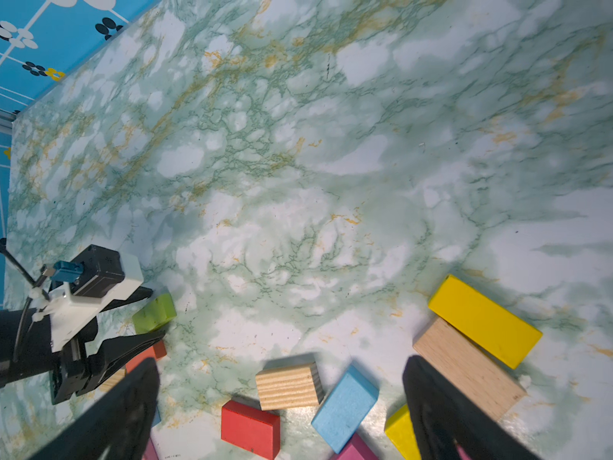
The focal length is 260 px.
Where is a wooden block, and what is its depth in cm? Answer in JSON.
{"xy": [484, 382], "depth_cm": 16.7}
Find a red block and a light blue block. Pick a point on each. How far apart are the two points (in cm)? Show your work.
Red block: pixel (251, 427), depth: about 23.5 cm
Light blue block: pixel (351, 400), depth: about 20.2 cm
Gap across the image: about 9.3 cm
Depth gap = 23.5 - 20.2 = 3.3 cm
Total distance = sqrt(gap across the image^2 + depth gap^2) = sqrt(9.3^2 + 3.3^2) = 9.9 cm
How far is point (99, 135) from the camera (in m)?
0.415
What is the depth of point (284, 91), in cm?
26.9
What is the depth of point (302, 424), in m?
0.229
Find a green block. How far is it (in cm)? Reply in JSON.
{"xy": [157, 313], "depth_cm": 30.5}
